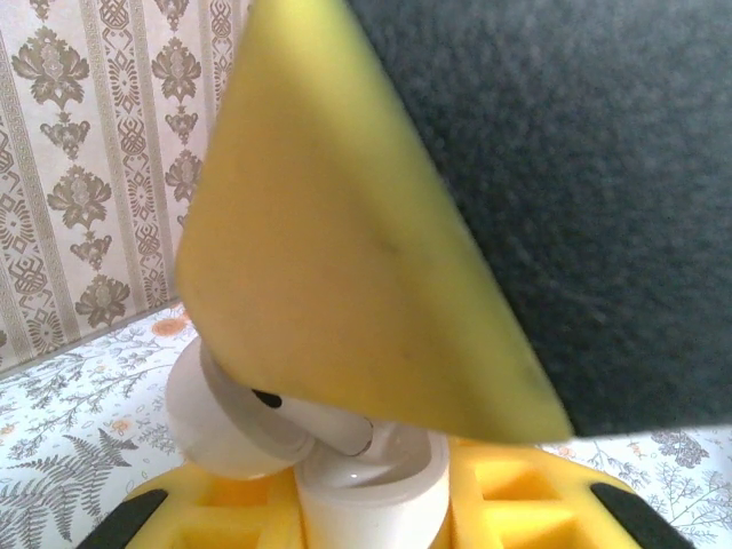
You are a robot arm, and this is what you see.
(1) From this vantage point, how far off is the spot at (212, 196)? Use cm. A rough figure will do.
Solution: 4 centimeters, roughly.
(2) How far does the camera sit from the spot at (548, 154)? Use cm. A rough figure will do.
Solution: Roughly 3 centimeters.
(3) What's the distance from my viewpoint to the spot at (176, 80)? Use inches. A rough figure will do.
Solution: Close to 22 inches.
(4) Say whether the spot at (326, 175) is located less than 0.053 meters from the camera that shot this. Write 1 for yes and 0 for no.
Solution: 1
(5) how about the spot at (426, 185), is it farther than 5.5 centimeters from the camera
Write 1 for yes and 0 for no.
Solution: 0
